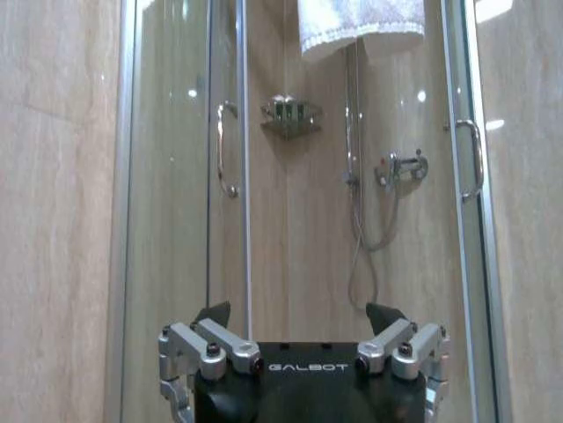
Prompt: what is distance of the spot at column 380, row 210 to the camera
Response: 118.1cm.

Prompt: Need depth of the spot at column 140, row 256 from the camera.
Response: 72.0cm.

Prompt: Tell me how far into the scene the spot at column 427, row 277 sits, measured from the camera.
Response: 105.8cm.

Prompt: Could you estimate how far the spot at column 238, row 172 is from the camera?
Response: 58.7cm.

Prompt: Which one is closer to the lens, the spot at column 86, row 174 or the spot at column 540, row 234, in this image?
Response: The spot at column 86, row 174.

